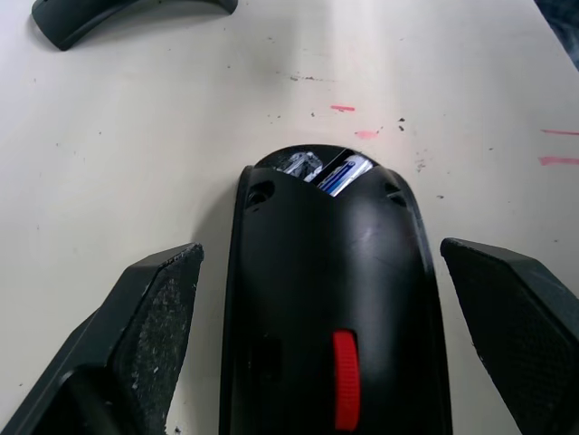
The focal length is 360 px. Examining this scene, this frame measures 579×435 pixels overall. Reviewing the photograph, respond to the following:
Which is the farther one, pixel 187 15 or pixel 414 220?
pixel 187 15

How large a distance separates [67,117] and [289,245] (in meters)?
0.127

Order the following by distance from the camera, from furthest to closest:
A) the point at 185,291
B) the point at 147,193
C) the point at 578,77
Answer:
the point at 578,77 > the point at 147,193 > the point at 185,291

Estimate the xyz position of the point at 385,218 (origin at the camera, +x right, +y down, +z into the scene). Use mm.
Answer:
(29, 1, 108)

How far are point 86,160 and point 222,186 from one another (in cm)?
5.8

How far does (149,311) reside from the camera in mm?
65

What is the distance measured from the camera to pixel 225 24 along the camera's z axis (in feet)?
0.674

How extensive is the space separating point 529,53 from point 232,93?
0.560 feet

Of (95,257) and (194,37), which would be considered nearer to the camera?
(95,257)

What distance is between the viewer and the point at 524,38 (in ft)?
0.688

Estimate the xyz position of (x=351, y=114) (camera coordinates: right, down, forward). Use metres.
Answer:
(0.029, -0.047, 0.165)

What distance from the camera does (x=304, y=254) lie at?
98 millimetres

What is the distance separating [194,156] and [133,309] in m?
0.096

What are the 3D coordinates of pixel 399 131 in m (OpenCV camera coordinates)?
(0.050, -0.038, 0.160)

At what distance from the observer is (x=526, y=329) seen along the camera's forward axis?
0.065 m

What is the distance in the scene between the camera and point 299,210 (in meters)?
0.106

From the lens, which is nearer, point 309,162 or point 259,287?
point 259,287

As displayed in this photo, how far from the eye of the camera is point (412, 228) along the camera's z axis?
0.108 m

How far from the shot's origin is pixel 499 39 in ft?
0.680

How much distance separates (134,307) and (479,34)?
0.238 metres

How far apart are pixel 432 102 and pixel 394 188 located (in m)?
0.080

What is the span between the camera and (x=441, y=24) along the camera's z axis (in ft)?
0.701

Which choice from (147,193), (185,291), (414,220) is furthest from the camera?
(147,193)
